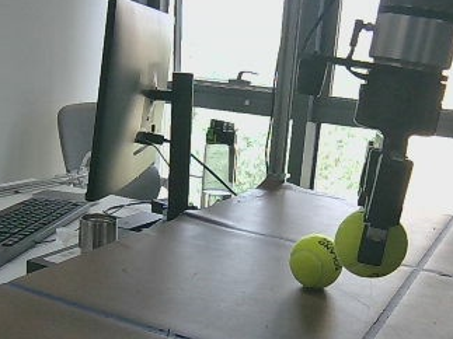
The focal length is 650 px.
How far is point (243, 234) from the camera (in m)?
1.044
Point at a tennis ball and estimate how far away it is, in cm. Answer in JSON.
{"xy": [316, 268], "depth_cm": 80.2}
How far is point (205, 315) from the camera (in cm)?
71.3
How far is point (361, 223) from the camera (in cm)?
60.7
